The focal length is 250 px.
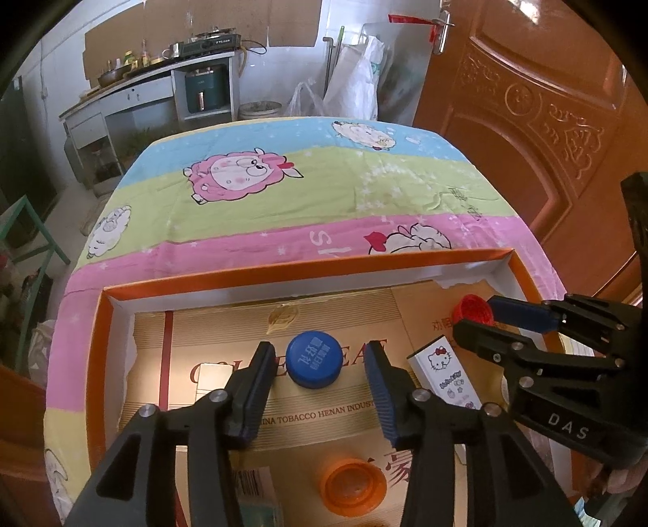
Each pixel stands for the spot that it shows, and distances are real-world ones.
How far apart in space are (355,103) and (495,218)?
107.8 cm

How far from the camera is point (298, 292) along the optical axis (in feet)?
0.484

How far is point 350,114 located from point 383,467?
1.313 metres

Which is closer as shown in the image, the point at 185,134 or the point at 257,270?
the point at 257,270

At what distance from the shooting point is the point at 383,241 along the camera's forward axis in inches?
7.50

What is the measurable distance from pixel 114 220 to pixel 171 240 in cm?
9.9

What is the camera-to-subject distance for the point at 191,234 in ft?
0.593

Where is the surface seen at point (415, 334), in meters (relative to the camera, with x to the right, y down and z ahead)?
(0.057, 0.031, 0.143)

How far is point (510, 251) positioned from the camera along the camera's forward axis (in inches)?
6.25

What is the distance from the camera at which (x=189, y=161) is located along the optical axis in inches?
9.81

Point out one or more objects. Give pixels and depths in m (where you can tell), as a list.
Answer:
- orange-rimmed cardboard tray [308,272]: 0.136 m
- blue bottle cap [313,359]: 0.118 m
- orange cap [350,487]: 0.089 m
- small carton [259,499]
- kitchen counter [154,76]
- brown wooden door [527,121]

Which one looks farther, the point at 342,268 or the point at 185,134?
the point at 185,134

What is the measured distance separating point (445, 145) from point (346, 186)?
27.7 centimetres

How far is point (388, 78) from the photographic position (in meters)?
1.021

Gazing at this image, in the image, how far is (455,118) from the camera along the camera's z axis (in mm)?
561

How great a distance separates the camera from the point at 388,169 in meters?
0.258

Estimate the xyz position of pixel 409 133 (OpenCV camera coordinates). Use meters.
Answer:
(0.151, -0.259, 0.355)

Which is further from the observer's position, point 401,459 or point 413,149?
point 413,149
